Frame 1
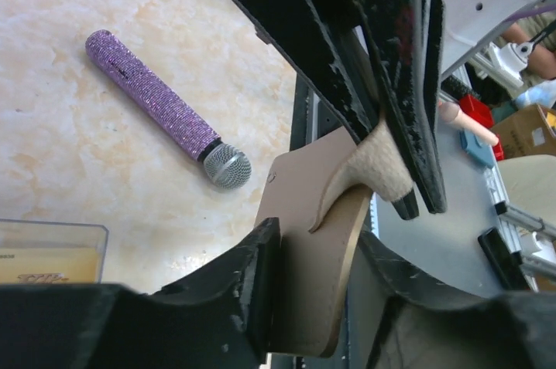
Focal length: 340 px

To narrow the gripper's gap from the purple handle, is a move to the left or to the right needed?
Left.
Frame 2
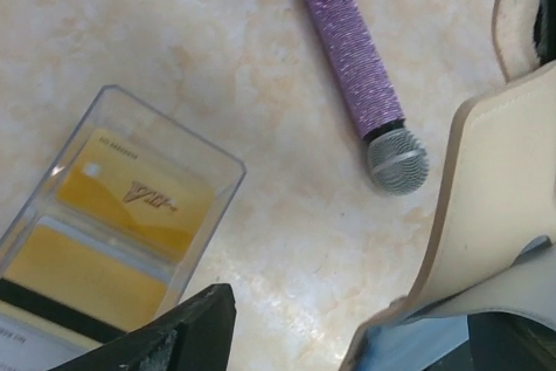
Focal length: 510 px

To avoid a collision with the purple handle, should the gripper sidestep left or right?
Left.
